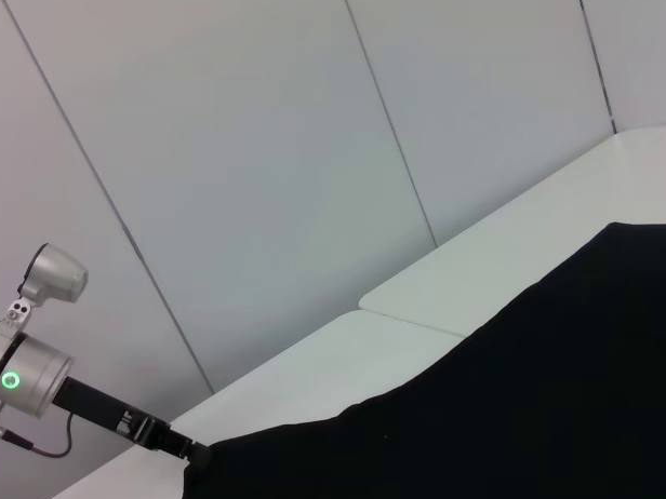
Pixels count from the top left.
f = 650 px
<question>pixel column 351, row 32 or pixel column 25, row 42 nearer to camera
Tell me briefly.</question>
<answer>Pixel column 25, row 42 is in front.</answer>
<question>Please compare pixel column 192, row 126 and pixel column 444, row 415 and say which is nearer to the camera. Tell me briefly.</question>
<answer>Pixel column 444, row 415 is nearer.</answer>
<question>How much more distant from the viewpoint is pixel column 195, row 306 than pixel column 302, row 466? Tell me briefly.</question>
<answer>Close to 10.7 inches.</answer>
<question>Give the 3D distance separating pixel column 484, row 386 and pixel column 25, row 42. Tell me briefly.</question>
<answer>I get 23.6 inches.</answer>
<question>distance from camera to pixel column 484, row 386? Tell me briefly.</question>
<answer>Approximately 22.6 inches.</answer>
